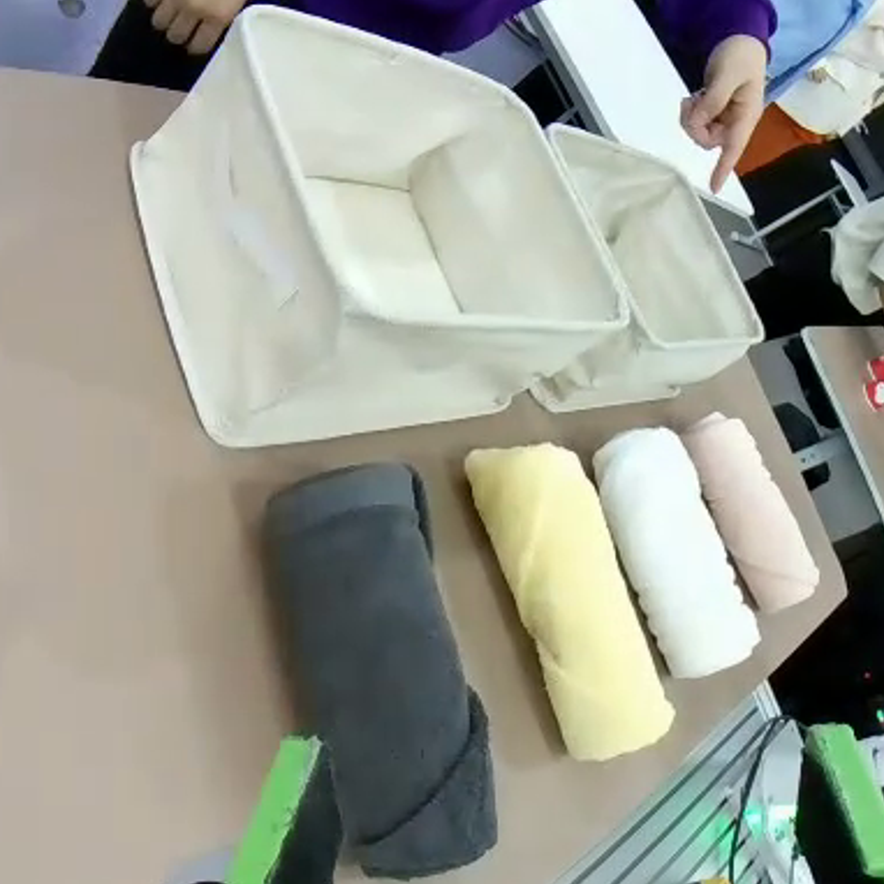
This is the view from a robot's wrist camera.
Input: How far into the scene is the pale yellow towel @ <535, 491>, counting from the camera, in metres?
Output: about 0.549 metres
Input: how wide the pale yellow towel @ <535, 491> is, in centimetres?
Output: about 7.1 centimetres
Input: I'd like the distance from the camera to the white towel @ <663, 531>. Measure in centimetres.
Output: about 66.5 centimetres
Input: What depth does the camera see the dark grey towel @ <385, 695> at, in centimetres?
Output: about 38.6 centimetres
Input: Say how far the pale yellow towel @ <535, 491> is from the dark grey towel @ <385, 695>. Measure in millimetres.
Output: about 204 millimetres
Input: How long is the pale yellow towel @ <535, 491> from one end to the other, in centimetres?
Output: about 21.0 centimetres
